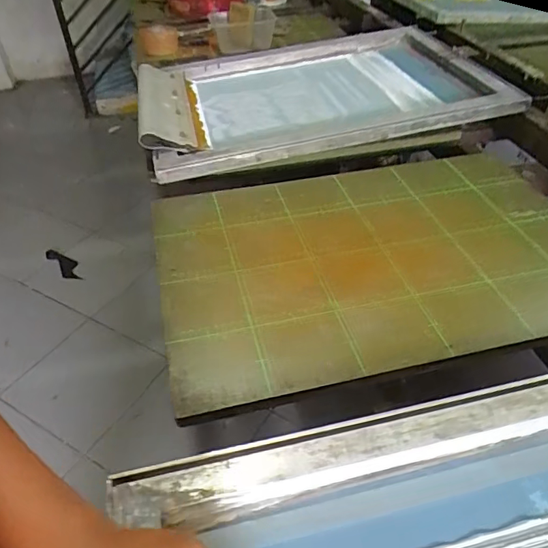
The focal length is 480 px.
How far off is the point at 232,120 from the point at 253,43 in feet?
1.48

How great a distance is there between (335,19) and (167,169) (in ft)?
2.65

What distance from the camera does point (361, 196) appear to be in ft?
2.47

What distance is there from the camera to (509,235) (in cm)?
67.6

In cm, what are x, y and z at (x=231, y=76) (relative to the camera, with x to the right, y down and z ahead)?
(-9.6, -44.8, 109.6)

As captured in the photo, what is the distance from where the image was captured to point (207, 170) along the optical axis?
789 mm

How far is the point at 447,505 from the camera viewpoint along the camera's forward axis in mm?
405

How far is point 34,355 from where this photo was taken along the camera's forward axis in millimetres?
1668

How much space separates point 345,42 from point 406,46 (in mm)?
152

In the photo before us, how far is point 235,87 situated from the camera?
106.2cm

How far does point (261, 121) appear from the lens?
0.96 metres

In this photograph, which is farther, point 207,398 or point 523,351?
point 523,351

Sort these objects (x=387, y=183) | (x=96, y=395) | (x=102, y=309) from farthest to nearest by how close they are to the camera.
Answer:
(x=102, y=309)
(x=96, y=395)
(x=387, y=183)

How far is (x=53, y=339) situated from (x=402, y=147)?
140.1cm

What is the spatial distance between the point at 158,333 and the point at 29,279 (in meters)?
0.59

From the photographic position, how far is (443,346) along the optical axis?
53.0cm

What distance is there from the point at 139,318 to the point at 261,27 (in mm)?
1096

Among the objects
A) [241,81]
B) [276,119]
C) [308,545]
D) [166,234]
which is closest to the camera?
[308,545]

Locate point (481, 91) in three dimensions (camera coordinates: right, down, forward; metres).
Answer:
(0.378, -0.332, 0.878)

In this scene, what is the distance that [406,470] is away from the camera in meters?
0.43

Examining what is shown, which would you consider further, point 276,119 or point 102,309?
point 102,309

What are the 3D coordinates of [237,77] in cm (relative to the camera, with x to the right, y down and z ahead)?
(-8.2, -44.5, 109.6)

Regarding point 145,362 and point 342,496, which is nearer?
point 342,496
